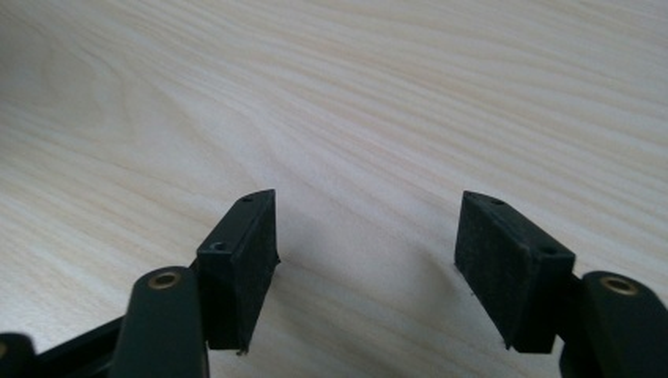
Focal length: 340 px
Along the viewing direction, how far away is the point at (227, 120), in centimeters? -> 13.6 cm
Find the depth of the point at (626, 90). (in centimeters) -> 15.8 cm
How far off is the point at (166, 181) from whoever took this picture, in centimeters? -> 12.2 cm
Is the point at (320, 120) nearer the camera than the point at (582, 70), or is it the reverse? -> The point at (320, 120)
please estimate depth for the point at (40, 125)
(in centimeters) -> 13.0 cm
What depth does the camera see the point at (92, 266) at, in centimeters? -> 10.6 cm
Give me the direct distance from the point at (626, 90) to the point at (582, 70). (in centimeters) -> 2.1 cm
